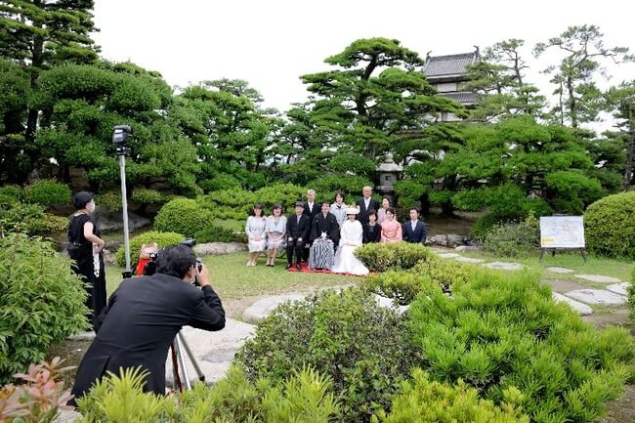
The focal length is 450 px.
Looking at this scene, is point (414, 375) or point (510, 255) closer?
point (414, 375)

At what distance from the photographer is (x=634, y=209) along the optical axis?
988 cm

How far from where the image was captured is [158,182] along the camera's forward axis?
48.5 ft

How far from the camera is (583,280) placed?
25.4 feet

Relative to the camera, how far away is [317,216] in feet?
30.1

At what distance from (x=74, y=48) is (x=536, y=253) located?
1316 centimetres

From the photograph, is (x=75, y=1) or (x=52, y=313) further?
(x=75, y=1)

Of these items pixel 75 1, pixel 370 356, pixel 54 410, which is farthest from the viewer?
pixel 75 1

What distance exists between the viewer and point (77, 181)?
14.8m

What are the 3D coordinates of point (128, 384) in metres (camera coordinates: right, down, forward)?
(-0.53, 0.48, 1.24)

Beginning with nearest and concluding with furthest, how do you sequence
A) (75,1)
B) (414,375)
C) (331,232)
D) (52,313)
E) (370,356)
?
1. (414,375)
2. (370,356)
3. (52,313)
4. (331,232)
5. (75,1)

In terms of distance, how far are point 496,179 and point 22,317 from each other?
12.3 m

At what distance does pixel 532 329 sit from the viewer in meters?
2.30

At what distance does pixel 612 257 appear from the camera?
10.1 metres

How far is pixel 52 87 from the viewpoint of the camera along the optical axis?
1157cm

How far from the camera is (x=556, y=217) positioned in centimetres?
961

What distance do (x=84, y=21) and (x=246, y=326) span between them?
11.9 meters

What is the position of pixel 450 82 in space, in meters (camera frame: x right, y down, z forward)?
(6.73, -6.50, 22.56)

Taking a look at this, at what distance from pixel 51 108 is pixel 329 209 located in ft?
27.4

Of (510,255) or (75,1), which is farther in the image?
(75,1)

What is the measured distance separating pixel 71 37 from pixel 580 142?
15.1 metres

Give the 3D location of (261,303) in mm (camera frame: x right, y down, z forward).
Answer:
(-697, 1139, 5547)

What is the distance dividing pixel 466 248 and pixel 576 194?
12.2 ft
